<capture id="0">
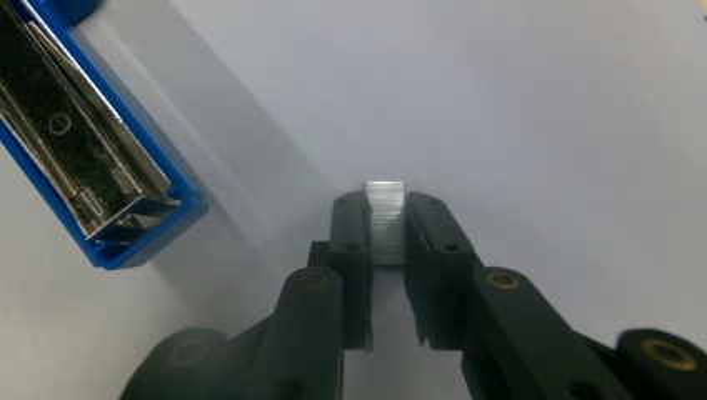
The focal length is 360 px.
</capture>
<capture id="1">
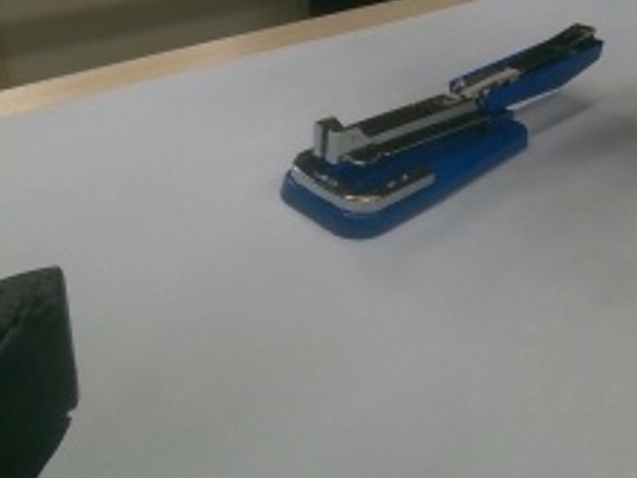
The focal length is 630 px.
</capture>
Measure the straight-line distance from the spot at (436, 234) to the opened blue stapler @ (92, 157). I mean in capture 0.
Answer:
73 mm
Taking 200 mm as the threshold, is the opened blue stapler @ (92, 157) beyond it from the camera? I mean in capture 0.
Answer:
no
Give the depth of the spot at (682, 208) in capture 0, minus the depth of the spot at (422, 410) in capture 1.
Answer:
-78 mm
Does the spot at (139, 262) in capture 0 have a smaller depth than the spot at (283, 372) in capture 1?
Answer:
yes
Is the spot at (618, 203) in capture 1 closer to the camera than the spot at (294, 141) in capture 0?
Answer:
no
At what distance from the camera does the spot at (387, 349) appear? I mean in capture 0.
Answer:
110 mm
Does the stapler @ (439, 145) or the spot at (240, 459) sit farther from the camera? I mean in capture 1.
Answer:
the stapler @ (439, 145)
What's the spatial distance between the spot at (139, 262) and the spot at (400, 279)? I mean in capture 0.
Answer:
68 mm
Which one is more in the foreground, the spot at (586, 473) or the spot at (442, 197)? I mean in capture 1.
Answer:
the spot at (586, 473)
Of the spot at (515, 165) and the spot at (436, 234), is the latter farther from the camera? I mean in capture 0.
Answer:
no
